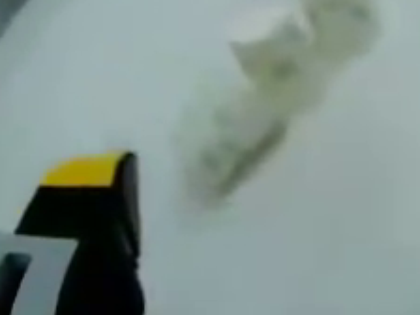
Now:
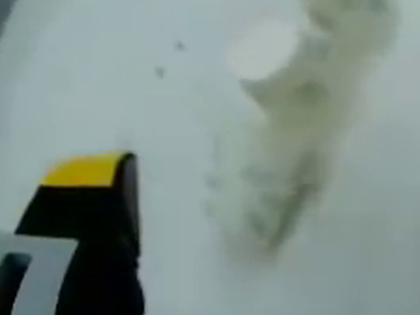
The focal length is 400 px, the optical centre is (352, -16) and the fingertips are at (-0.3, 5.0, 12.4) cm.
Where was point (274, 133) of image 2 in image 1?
[251, 97]
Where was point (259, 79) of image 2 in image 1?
[245, 43]
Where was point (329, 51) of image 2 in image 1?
[307, 40]
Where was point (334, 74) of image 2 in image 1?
[309, 60]
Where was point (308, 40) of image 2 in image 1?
[291, 25]
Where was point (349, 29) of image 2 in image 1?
[329, 27]
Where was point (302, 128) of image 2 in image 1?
[275, 98]
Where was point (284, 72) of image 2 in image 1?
[265, 43]
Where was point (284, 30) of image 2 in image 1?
[276, 12]
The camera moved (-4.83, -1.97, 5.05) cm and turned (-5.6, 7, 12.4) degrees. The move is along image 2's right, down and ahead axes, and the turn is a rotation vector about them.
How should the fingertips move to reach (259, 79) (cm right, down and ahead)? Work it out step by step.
Match in image 1: (245, 43)
Lens distortion: small
Without the rotation = (245, 43) rotated by (5.6, -7, -12.4) degrees = (204, 33)
Shift in x = 204 - 259 = -55 px
Pixels from centre = 204 - 352 = -148 px
Depth = (focal length * move right - pixels from centre * move ahead) / shift = (400 * (-4.83) - (-148) * 5.05) / (-55) = (-1932 - (-747.4)) / (-55) = -1184.6 / (-55) = 21.5 cm
Right of the camera ~ -5.2 cm
Down from the camera ~ 5.3 cm
From the fingertips = (right, down, depth) - fingertips = (-5.2, 5.3, 21.5) - (-0.3, 5.0, 12.4) = (-4.9, 0.3, 9.1) cm
Between the fingers? no
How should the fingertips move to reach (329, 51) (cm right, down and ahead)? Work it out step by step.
Match in image 1: (307, 40)
Lens distortion: small
Without the rotation = (307, 40) rotated by (5.6, -7, -12.4) degrees = (267, 15)
Shift in x = 267 - 329 = -62 px
Pixels from centre = 267 - 352 = -85 px
Depth = (focal length * move right - pixels from centre * move ahead) / shift = (400 * (-4.83) - (-85) * 5.05) / (-62) = (-1932 - (-429.25)) / (-62) = -1502.75 / (-62) = 24.2 cm
Right of the camera = (x - centre x) * depth / focal length = (329 - 352) * 24.2 / 400 = -1.4 cm
Down from the camera = (y - centre y) * depth / focal length = (51 - (-16)) * 24.2 / 400 = 4.1 cm
From the fingertips = (right, down, depth) - fingertips = (-1.4, 4.1, 24.2) - (-0.3, 5.0, 12.4) = (-1.1, -0.9, 11.8) cm
Between the fingers? no
